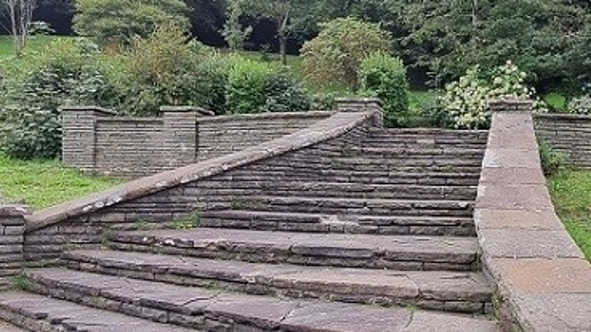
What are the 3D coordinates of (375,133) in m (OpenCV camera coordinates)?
(1.12, -0.44, 7.95)

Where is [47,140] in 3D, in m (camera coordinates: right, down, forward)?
(-4.69, -0.48, 11.49)

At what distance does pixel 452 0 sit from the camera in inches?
544

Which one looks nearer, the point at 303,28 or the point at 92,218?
the point at 92,218

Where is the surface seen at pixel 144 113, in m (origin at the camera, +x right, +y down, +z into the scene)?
(-2.92, -1.03, 11.68)

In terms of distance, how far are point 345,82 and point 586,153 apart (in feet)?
24.2

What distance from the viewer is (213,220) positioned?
195 inches

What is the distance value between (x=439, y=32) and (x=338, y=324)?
44.5 feet

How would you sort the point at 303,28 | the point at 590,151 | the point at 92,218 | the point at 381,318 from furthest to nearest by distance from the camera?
the point at 303,28, the point at 590,151, the point at 92,218, the point at 381,318

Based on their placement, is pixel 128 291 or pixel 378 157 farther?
pixel 378 157

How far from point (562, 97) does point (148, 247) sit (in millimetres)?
13737

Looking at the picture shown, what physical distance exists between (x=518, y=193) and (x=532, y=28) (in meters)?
11.8

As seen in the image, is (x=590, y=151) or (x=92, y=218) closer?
(x=92, y=218)

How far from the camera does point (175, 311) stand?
3.31 m

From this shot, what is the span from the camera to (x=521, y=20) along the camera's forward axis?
13.7 meters

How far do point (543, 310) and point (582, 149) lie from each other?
23.9 feet

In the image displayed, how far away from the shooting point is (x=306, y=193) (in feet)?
18.0

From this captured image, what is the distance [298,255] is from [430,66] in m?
12.6

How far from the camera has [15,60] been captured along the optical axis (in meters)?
14.4

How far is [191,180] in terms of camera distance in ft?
16.5

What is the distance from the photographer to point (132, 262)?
4.10 meters

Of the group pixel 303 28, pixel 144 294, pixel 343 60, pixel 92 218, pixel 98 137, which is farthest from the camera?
pixel 303 28

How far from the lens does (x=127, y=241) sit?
456cm
